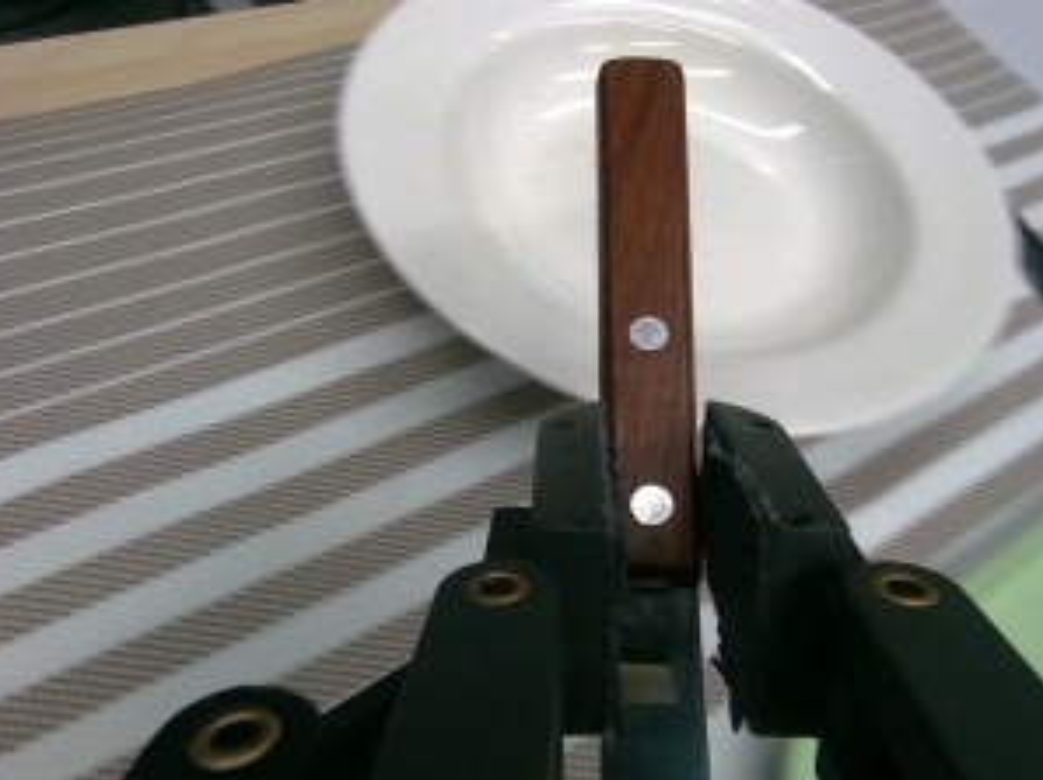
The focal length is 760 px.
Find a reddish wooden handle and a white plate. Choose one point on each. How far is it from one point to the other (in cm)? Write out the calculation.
Reddish wooden handle: pixel (645, 348), depth ~ 10.1 cm
White plate: pixel (852, 243), depth ~ 25.4 cm
Gap in the image plane ~ 9.5 cm
Depth gap = 25.4 - 10.1 = 15.3 cm
Total distance = sqrt(gap in the image plane**2 + depth gap**2) = sqrt(9.5**2 + 15.3**2) = 18.0 cm
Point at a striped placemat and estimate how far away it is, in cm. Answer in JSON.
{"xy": [194, 445], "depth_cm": 19.2}
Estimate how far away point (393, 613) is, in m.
0.180
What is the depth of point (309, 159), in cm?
24.8
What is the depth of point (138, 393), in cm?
19.6
